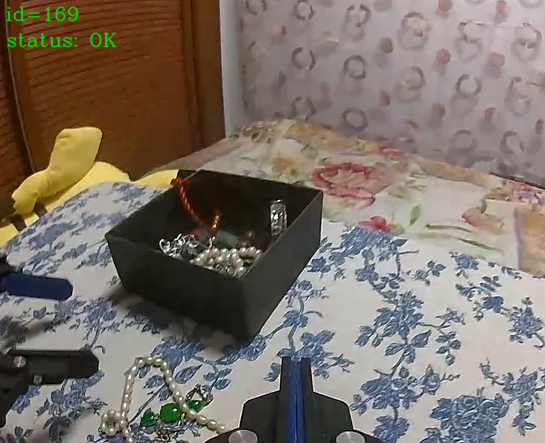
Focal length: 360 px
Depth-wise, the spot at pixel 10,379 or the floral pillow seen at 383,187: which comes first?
Going with the spot at pixel 10,379.

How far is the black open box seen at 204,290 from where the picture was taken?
Close to 22.1 cm.

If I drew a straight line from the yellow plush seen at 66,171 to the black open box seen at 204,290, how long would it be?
Approximately 59.6 cm.

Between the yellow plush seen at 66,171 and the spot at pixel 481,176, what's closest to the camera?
I'd say the yellow plush seen at 66,171.

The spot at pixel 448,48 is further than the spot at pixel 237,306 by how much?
Approximately 139.1 cm.

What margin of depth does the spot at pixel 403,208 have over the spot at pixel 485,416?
Approximately 80.9 cm.

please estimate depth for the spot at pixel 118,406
Somewhere near 18.5 cm.

